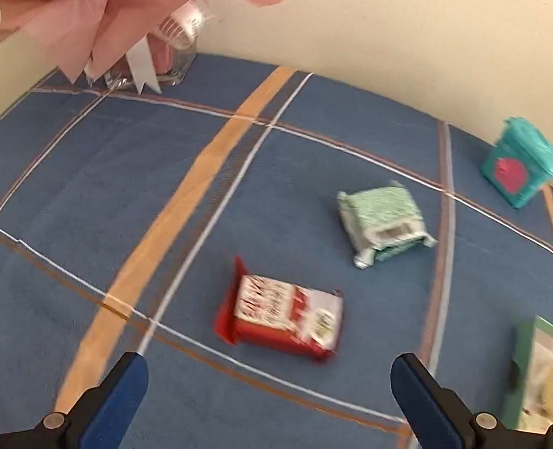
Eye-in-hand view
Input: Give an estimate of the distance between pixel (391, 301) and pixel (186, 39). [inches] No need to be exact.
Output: approximately 12 inches
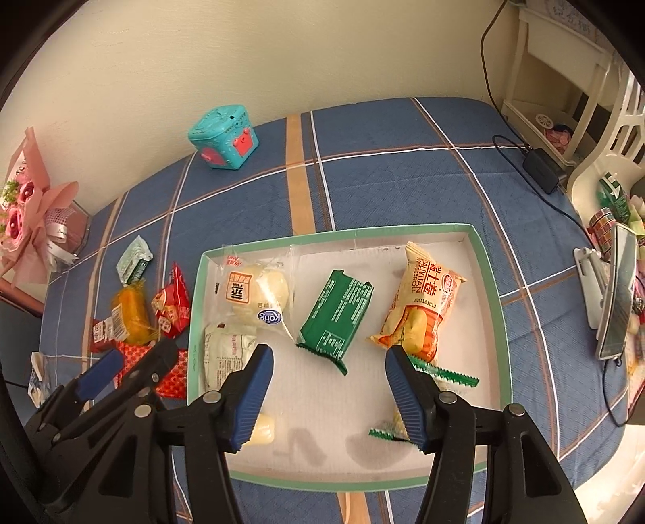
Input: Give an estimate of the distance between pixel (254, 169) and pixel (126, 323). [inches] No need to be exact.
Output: approximately 11 inches
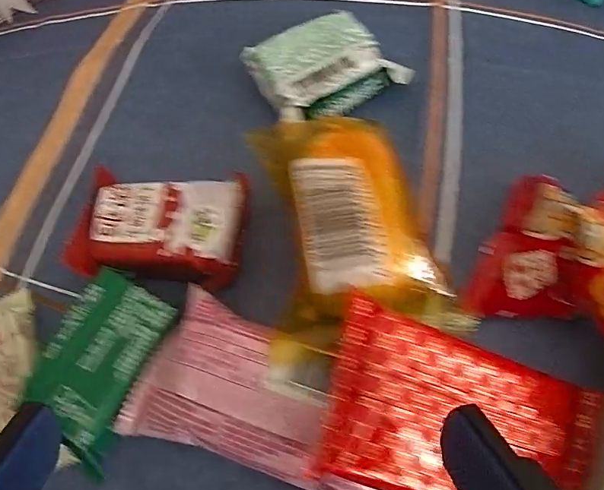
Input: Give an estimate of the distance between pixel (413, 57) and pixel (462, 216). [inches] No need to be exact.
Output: approximately 4 inches
